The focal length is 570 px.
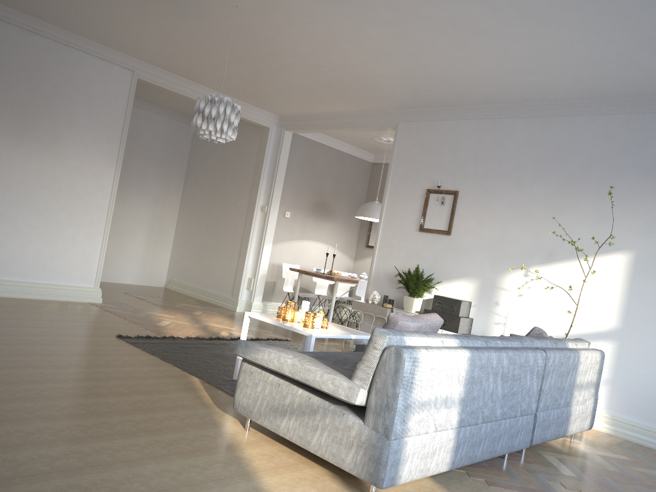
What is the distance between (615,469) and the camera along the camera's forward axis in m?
3.65

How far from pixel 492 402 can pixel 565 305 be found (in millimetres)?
2374

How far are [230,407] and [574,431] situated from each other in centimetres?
238

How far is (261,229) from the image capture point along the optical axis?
8.01 meters

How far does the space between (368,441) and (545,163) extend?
3.78 metres

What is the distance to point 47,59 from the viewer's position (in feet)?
19.0

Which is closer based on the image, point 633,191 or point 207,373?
point 207,373

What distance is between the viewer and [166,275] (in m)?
9.31

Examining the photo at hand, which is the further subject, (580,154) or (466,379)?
(580,154)

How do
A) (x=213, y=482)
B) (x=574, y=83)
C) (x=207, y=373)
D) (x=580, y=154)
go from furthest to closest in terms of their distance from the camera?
(x=580, y=154), (x=574, y=83), (x=207, y=373), (x=213, y=482)

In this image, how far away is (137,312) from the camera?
20.6 ft

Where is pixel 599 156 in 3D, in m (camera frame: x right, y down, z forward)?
(2.38, -0.86, 4.97)

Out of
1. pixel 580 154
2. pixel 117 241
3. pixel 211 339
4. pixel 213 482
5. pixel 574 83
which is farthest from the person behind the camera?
pixel 117 241

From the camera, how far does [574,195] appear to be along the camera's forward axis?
5075mm

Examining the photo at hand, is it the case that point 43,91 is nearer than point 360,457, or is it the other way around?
point 360,457

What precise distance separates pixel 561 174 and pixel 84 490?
181 inches

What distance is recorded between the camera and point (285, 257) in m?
8.46

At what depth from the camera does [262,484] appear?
8.03 ft

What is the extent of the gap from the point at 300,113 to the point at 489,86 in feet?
9.86

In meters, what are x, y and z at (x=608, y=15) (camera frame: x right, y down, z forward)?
(1.73, -1.48, 3.50)

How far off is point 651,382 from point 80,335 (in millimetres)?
4610

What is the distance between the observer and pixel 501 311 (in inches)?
213

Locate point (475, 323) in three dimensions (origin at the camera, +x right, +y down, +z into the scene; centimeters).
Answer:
(145, 67, 558)
